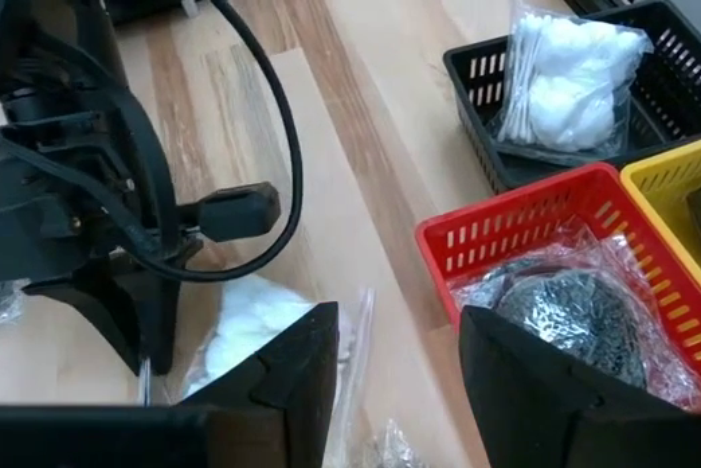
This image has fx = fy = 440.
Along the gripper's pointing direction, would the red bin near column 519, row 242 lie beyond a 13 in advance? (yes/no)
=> No.
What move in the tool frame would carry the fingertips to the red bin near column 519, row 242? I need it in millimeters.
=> Right by 84 mm; down by 35 mm; forward by 148 mm.
